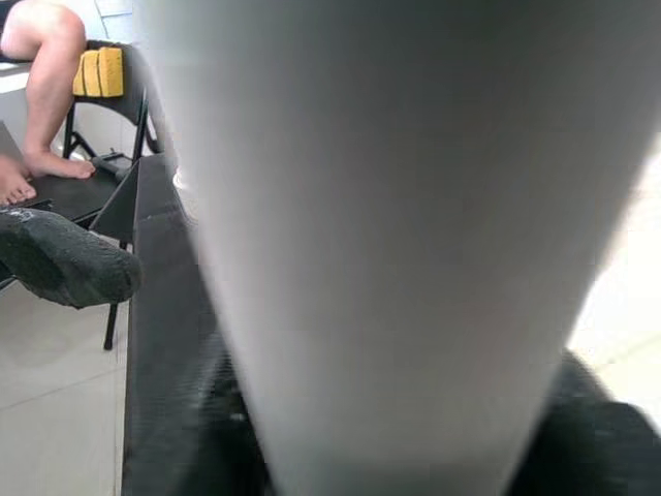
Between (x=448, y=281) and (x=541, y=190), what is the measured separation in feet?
0.04

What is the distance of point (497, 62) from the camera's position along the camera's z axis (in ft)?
0.13

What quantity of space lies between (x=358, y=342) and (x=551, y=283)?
0.080 ft

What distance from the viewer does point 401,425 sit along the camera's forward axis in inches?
2.40

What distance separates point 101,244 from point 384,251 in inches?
4.18

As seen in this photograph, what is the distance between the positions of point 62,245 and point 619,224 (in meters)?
0.13

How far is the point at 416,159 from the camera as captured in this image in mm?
44

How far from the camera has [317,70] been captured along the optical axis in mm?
42

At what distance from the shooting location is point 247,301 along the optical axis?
0.193ft

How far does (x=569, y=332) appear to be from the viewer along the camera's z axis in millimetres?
59

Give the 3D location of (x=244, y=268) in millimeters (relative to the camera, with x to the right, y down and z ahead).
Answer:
(-11, 3, 56)

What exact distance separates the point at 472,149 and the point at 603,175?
0.01 m

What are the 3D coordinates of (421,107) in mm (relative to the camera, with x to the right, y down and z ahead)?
(9, -13, 42)

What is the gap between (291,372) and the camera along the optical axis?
0.06m

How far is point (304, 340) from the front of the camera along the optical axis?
0.06 metres

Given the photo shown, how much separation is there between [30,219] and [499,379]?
13.2 centimetres

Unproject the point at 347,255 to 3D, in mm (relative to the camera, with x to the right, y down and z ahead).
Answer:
(2, 2, 49)

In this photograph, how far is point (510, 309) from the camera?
0.05 meters
